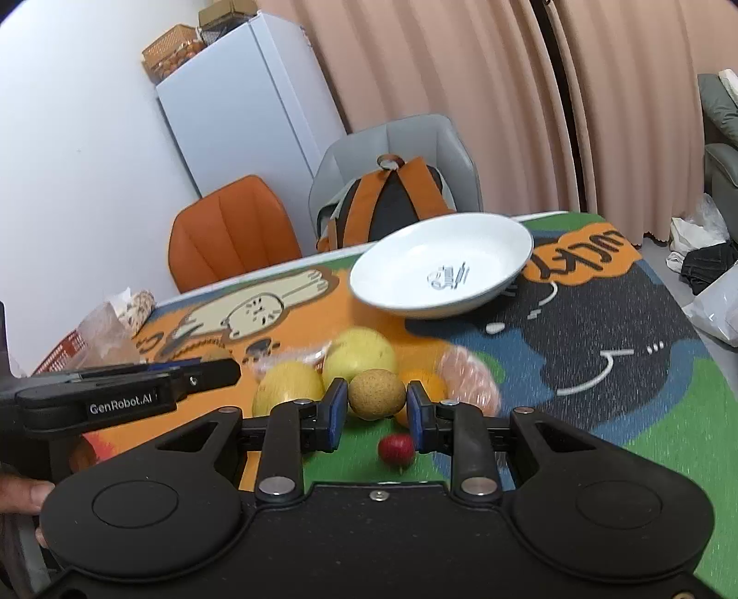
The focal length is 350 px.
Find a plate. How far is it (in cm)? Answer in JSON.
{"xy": [401, 272], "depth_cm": 41.2}
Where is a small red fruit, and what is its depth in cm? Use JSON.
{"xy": [395, 448], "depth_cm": 20.6}
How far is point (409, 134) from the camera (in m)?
0.812
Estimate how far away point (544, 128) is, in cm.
120.4
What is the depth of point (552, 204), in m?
1.393
